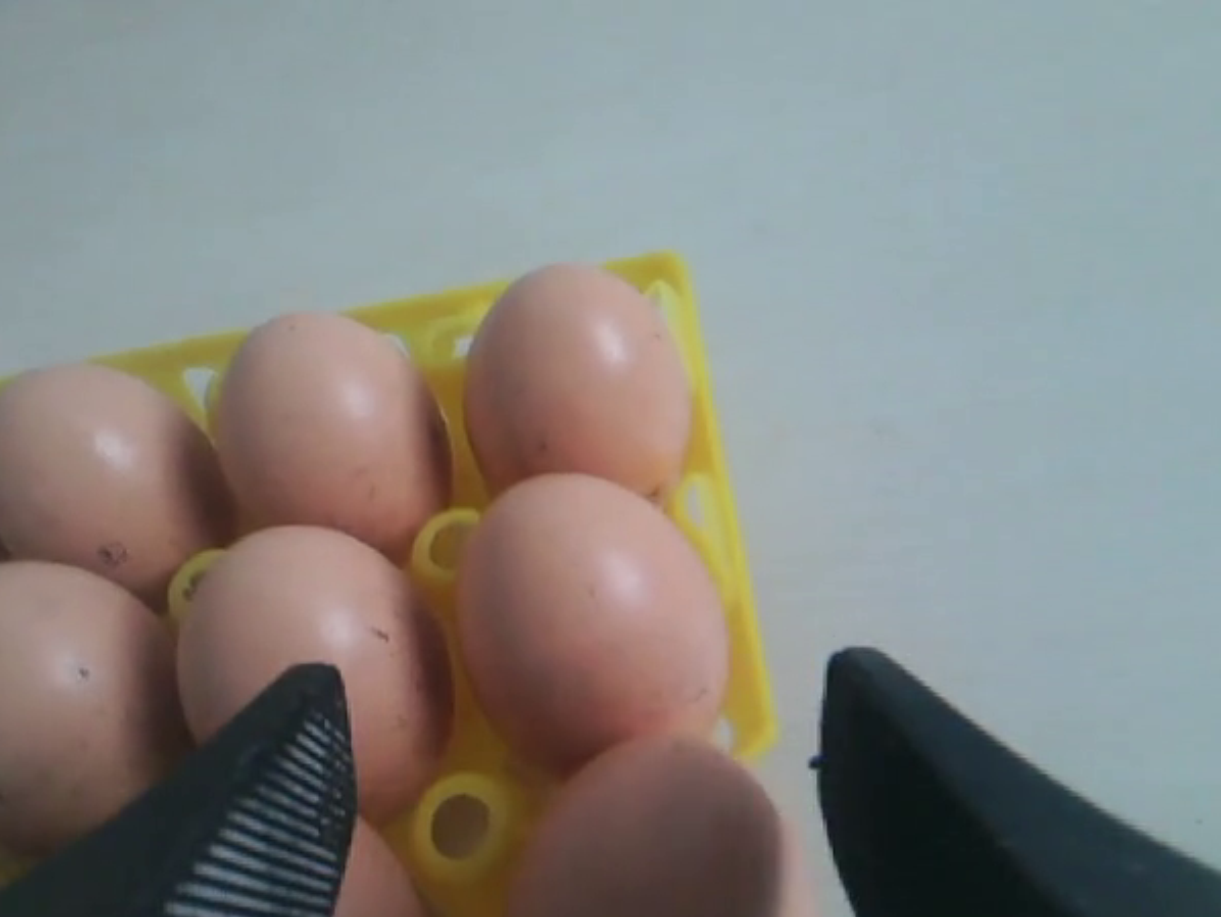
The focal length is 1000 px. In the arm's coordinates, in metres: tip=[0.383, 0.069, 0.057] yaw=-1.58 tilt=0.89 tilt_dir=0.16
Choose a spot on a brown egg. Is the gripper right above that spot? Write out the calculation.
Brown egg: at (589, 611)
Going straight down, the gripper lands at: (601, 760)
Error right in the picture ≈ -0.001 m
Error up in the picture ≈ 0.021 m
Picture right, in the arm's axes = (cos(yaw), sin(yaw)) = (cos(-1.58), sin(-1.58)) = (-0.009, -1.000)
Picture up, in the arm's axes = (-sin(yaw), cos(yaw)) = (1.000, -0.009)
Move = error right · picture right + error up · picture up = -0.001 · (-0.009, -1.000) + 0.021 · (1.000, -0.009) = (0.021, 0.001) m
Goal = tip + move = (0.383, 0.069) + (0.021, 0.001) = (0.404, 0.070) m
Length of the move = √(0.021² + 0.001²) = 0.021 m
Lined up (within 0.02 m)? 0.021 ≥ 0.02, so no
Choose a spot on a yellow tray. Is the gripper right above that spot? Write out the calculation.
Yellow tray: at (435, 327)
Going straight down, the gripper lands at: (601, 760)
Error right in the picture ≈ -0.038 m
Error up in the picture ≈ 0.095 m
Picture right, in the arm's axes = (cos(yaw), sin(yaw)) = (cos(-1.58), sin(-1.58)) = (-0.009, -1.000)
Picture up, in the arm's axes = (-sin(yaw), cos(yaw)) = (1.000, -0.009)
Move = error right · picture right + error up · picture up = -0.038 · (-0.009, -1.000) + 0.095 · (1.000, -0.009) = (0.095, 0.037) m
Goal = tip + move = (0.383, 0.069) + (0.095, 0.037) = (0.478, 0.106) m
Length of the move = √(0.095² + 0.037²) = 0.102 m
Lined up (within 0.02 m)? 0.102 ≥ 0.02, so no
